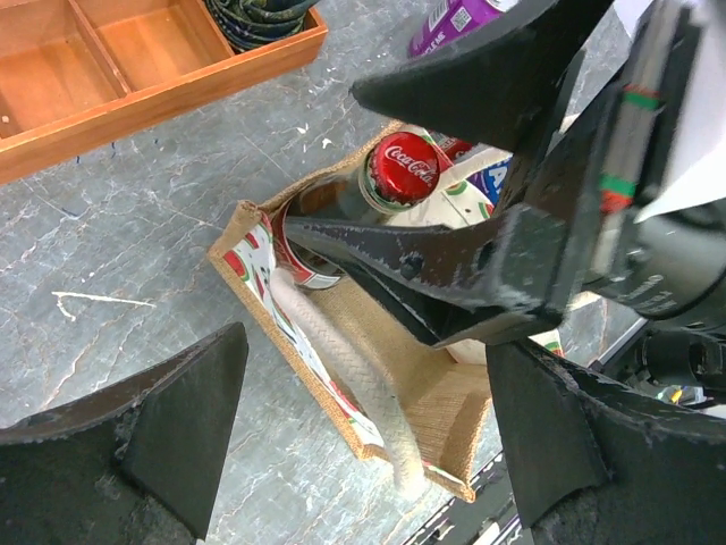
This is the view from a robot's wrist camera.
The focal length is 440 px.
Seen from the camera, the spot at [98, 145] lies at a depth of 342 mm.
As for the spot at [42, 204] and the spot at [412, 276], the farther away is the spot at [42, 204].
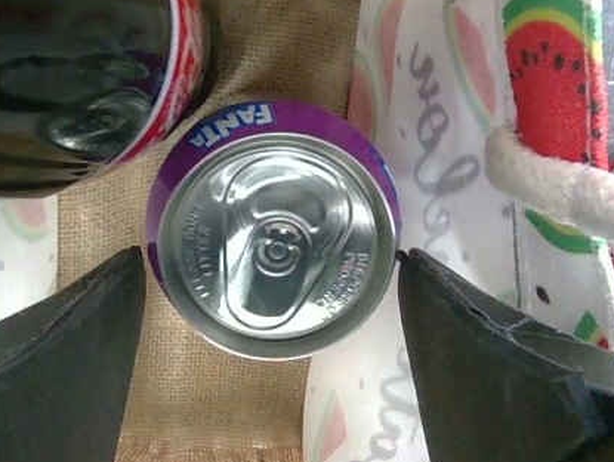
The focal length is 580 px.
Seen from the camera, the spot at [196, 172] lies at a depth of 125 mm.
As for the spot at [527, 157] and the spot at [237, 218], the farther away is the spot at [237, 218].
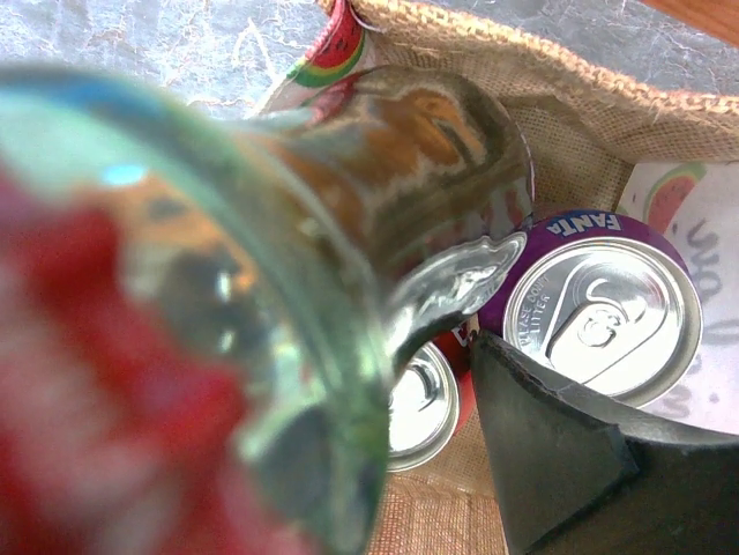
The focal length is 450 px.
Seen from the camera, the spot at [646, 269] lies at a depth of 136 mm.
